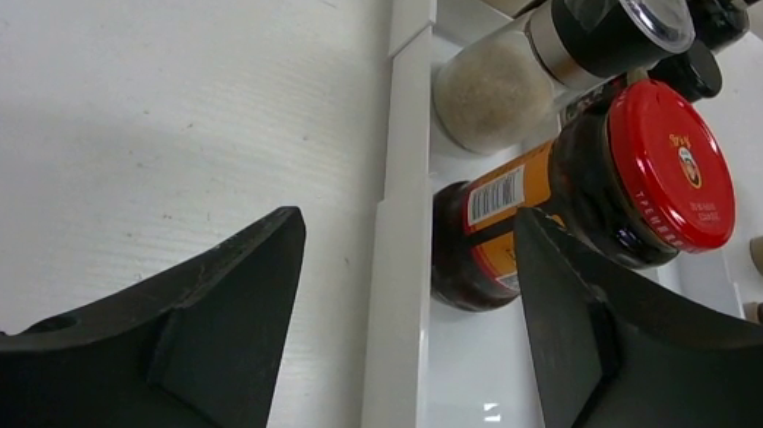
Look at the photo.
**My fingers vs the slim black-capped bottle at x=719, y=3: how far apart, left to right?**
right: 20.7 cm

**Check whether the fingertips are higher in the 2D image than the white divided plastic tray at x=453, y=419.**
yes

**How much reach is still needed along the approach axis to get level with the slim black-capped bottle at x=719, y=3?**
24.6 cm

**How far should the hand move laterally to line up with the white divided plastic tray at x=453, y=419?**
right: 1.8 cm

